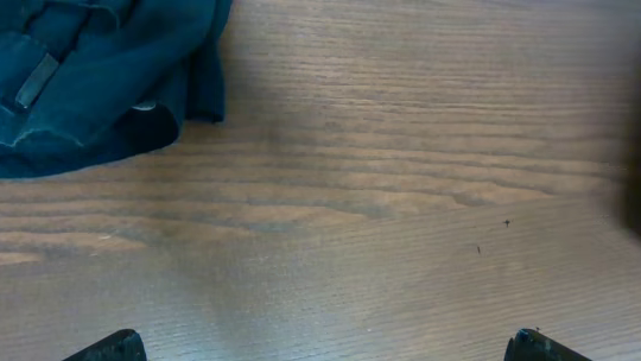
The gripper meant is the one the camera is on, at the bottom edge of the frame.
To aim the arm at the cloth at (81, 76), jog it 12.4 centimetres to the left and 5.0 centimetres up.
From the lens, the cloth is about 19.3 centimetres away.
